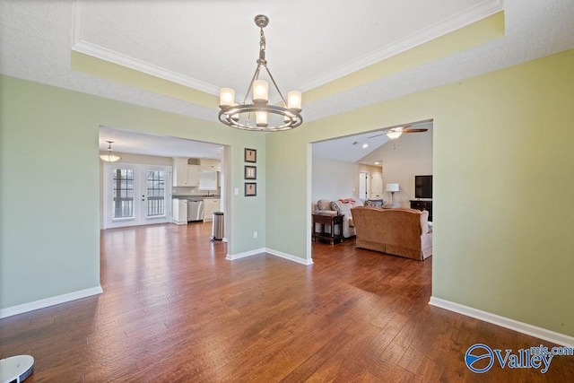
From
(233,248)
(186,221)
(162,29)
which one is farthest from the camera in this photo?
(186,221)

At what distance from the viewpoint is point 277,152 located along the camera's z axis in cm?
453

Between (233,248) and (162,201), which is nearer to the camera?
(233,248)

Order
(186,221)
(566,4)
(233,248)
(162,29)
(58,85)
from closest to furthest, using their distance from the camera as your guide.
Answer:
(566,4) < (162,29) < (58,85) < (233,248) < (186,221)

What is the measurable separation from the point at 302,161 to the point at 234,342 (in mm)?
2875

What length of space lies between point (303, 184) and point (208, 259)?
2.25 meters

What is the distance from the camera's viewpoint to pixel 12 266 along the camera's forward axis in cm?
243

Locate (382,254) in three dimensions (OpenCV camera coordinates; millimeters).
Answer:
(1926, 1266, 4676)

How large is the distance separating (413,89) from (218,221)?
195 inches

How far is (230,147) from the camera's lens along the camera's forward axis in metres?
4.23

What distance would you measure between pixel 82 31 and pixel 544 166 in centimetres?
431

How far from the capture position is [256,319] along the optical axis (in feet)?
7.69

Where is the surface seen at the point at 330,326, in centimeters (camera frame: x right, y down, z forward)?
(42, 130, 222)

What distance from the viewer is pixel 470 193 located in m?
2.42

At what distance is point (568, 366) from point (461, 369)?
82 cm

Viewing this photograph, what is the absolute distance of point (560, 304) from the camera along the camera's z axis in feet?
6.51

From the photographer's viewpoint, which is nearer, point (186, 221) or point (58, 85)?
point (58, 85)

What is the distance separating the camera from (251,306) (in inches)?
103

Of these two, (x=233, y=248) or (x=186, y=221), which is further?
(x=186, y=221)

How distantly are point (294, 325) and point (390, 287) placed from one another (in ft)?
5.17

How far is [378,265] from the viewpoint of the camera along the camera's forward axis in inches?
159

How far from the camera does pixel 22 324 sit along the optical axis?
2250mm

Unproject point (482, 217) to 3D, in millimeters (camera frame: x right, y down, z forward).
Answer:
(1981, 264, 2355)
